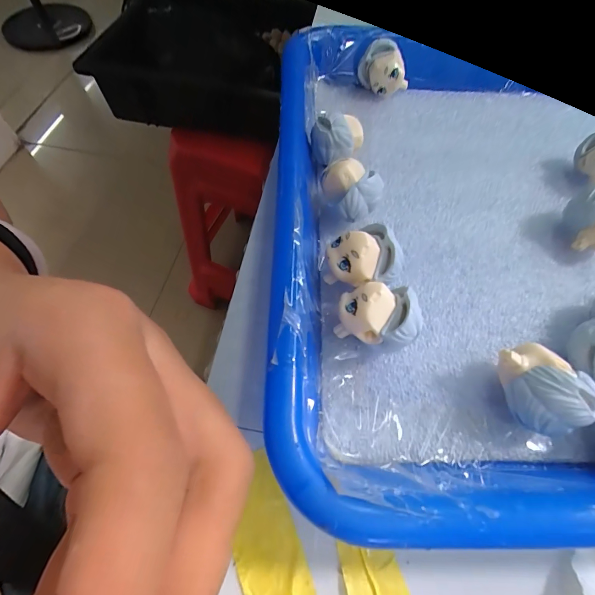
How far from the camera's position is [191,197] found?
25.74 inches

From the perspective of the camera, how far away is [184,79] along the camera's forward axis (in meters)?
0.548

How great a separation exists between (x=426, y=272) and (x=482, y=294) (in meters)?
0.024

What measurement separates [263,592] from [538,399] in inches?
3.91

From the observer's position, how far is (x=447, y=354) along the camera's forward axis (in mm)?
125

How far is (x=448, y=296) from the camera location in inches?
5.37

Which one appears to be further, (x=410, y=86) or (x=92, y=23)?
(x=92, y=23)

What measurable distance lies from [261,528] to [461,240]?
0.134 meters

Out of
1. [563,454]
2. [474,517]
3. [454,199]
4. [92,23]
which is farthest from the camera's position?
[92,23]

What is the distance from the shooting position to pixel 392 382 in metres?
0.120

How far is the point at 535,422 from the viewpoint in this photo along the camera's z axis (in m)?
0.105

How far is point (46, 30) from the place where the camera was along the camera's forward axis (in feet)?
5.544

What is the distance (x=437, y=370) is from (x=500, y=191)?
101mm

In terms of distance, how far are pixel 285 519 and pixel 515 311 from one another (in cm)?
11.5

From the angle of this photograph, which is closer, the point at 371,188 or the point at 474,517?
the point at 474,517

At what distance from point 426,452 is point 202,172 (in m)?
0.602

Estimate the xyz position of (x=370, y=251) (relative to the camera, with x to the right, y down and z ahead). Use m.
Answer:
(0.026, -0.016, 0.119)

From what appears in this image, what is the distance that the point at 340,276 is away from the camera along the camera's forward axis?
0.124 meters

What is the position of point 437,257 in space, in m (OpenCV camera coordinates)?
(0.060, -0.017, 0.143)

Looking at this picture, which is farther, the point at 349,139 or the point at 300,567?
the point at 349,139

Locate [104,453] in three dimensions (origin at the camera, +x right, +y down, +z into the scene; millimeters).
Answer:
(-32, 26, 56)

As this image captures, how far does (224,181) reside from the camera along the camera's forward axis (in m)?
0.601

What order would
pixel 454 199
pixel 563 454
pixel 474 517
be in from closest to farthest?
pixel 474 517
pixel 563 454
pixel 454 199
